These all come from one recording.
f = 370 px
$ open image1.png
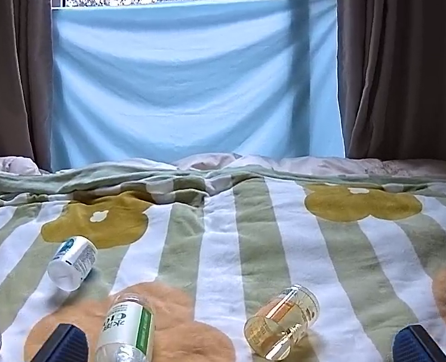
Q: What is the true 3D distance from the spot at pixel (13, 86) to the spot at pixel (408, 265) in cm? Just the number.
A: 123.5
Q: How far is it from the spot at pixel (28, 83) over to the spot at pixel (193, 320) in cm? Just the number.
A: 108.8
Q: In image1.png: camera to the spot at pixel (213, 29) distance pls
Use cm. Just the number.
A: 126.3
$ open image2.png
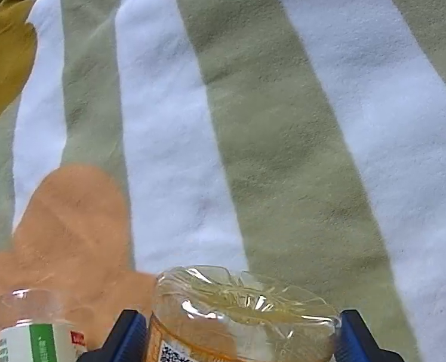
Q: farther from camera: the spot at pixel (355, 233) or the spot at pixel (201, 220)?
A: spot at pixel (201, 220)
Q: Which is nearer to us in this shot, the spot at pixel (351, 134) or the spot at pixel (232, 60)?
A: spot at pixel (351, 134)
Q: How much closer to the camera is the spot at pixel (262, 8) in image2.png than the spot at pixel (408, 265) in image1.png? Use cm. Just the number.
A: 26.1
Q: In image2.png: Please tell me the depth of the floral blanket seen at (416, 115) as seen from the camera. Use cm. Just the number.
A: 18.2
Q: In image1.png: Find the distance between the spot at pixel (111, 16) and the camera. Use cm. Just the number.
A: 122.7
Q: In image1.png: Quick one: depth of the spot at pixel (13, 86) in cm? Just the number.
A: 107.3
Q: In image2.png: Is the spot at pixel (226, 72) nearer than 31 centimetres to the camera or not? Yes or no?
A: yes
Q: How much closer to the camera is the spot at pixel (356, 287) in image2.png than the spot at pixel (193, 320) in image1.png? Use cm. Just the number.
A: 27.7
